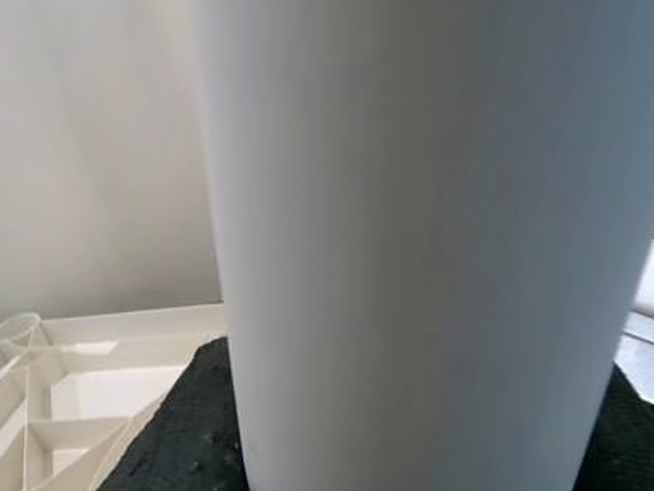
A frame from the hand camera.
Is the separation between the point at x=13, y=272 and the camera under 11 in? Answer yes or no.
No
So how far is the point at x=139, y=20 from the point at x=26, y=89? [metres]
0.129 m
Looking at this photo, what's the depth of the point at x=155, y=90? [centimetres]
68.1 cm
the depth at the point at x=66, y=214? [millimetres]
699 mm
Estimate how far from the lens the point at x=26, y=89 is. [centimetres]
65.0 cm
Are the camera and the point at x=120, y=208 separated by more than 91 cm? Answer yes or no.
No
